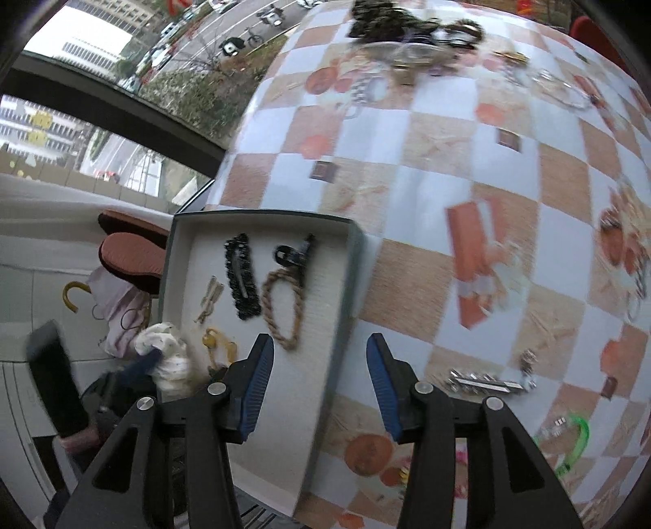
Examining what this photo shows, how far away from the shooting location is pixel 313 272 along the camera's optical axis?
0.21 metres

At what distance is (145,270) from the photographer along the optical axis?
0.44 m

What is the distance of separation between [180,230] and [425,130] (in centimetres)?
27.6

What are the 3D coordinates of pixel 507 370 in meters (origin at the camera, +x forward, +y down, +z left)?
(0.139, 0.070, -0.142)

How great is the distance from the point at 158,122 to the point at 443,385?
0.75 meters

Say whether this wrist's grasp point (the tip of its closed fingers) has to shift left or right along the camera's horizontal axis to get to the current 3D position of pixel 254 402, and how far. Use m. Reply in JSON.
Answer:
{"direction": "left", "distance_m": 0.025}

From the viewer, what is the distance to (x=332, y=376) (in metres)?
0.18

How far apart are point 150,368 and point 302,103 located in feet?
1.07

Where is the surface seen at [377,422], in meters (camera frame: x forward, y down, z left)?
(0.177, 0.119, -0.048)

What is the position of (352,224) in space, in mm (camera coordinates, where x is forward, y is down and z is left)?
(162, -35, -22)

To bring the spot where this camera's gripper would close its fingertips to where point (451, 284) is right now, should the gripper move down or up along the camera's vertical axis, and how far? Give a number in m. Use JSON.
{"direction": "up", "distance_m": 0.032}

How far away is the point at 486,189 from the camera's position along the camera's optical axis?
15.7cm

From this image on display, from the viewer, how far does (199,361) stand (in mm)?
249

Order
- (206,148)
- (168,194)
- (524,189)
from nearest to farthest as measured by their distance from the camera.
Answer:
(524,189) → (206,148) → (168,194)

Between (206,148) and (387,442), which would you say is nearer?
(387,442)

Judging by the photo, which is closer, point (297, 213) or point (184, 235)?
point (297, 213)

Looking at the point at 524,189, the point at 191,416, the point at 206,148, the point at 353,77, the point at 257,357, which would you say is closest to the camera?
the point at 191,416

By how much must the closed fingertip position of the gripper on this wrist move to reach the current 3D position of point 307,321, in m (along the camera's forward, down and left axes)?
(0.077, 0.000, 0.011)

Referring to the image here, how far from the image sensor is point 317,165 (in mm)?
218

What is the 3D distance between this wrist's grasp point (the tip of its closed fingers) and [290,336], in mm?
85

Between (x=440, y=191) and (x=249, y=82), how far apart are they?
2398mm

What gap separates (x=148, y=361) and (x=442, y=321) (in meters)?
0.27

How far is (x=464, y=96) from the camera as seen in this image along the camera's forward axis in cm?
16.3

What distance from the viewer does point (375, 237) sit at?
19.3 centimetres

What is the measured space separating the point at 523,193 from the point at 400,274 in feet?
0.42

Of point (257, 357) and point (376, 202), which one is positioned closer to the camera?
point (257, 357)

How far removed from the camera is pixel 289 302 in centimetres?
21.3
